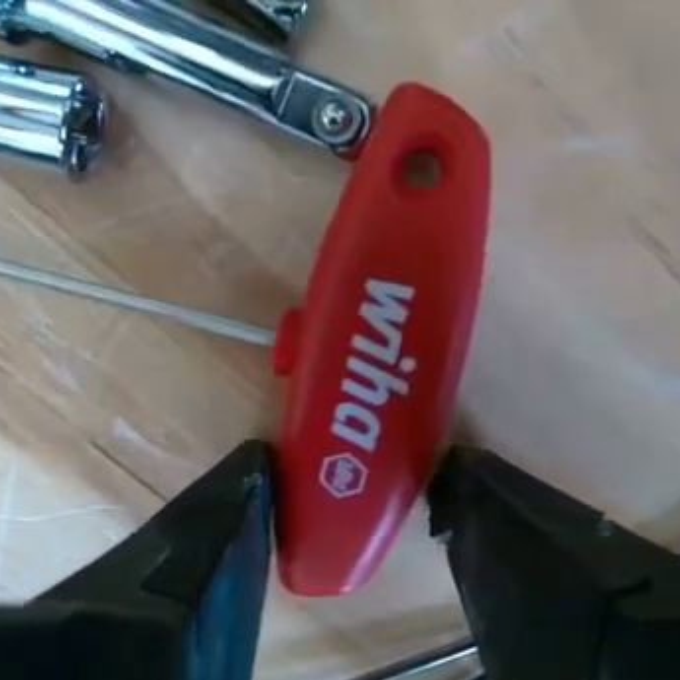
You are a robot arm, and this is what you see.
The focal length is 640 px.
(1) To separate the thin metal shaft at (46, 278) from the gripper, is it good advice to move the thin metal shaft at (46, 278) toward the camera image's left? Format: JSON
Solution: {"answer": "yes"}
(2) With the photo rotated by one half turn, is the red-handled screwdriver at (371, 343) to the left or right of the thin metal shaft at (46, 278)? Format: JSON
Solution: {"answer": "left"}
